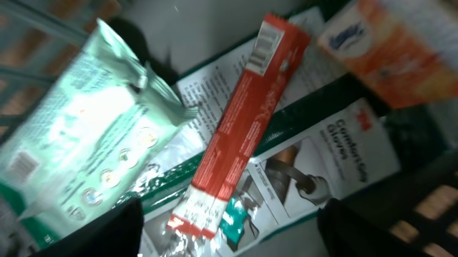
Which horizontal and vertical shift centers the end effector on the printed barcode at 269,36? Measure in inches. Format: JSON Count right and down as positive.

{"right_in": 1.0, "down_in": -2.4}

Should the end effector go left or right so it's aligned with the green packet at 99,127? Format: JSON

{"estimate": "left"}

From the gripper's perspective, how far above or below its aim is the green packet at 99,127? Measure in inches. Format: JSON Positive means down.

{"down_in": -0.4}

